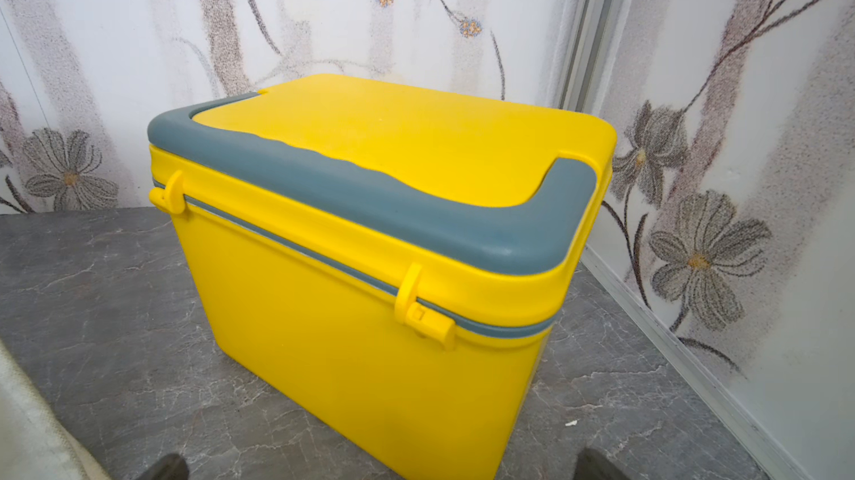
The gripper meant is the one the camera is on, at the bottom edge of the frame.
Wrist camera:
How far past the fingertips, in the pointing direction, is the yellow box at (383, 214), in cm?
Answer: 6.5 cm or so.
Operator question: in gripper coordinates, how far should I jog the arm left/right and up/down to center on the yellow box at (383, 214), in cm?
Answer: It's 0.2 cm to the right and 4.1 cm up in the gripper's frame.
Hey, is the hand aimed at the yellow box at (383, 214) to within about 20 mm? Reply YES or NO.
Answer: NO
